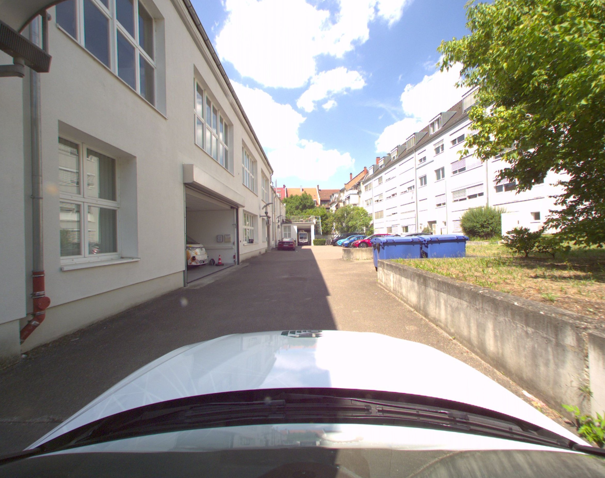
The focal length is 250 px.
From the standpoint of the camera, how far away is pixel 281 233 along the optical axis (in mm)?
43511

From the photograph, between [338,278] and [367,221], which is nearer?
[338,278]

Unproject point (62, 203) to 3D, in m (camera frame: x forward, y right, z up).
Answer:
(3.92, -3.82, 0.55)

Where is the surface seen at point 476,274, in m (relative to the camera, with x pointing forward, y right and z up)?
(3.99, 2.73, -0.55)

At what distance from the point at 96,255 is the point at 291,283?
4898 mm

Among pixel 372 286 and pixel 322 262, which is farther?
pixel 322 262

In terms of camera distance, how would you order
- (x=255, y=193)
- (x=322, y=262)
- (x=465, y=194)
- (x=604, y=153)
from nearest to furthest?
(x=604, y=153), (x=322, y=262), (x=255, y=193), (x=465, y=194)

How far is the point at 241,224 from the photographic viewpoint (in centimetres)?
1471

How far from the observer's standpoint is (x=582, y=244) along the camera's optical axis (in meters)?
4.09

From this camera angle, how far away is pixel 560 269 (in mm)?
4332

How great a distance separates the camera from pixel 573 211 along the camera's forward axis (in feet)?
19.2

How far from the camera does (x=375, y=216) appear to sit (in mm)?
49174

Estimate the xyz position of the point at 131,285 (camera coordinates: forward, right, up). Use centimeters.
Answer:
(546, -373, -99)

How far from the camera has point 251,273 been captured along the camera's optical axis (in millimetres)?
10482

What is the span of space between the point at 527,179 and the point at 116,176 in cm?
867

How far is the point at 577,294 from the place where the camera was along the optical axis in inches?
107

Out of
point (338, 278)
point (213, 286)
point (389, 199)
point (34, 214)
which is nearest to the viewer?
point (34, 214)

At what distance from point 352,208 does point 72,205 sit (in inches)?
1905

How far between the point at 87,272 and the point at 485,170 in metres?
28.2

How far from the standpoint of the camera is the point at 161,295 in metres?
6.52

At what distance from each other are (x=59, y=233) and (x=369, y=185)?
172 feet

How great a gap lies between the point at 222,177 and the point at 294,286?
6.76m

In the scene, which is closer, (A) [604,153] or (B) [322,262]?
(A) [604,153]
